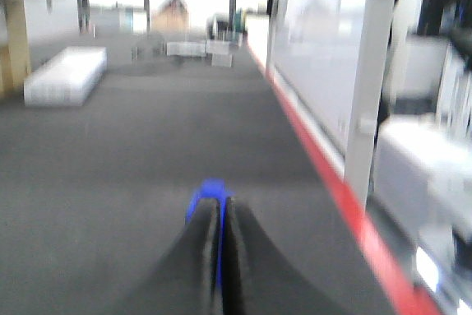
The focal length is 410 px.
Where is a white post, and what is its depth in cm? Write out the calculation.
Position in the image: (367, 81)
Edges: (356, 73), (383, 77)
Size in pixels = √((383 - 356)² + (77 - 73)²) = 27 px
Physical size ≈ 3.9 cm
Depth = focal length · physical size / size in pixels = 410 · 3.9 / 27 = 59.2 cm
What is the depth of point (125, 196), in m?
0.578
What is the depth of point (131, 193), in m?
0.587
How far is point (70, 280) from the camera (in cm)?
40.2
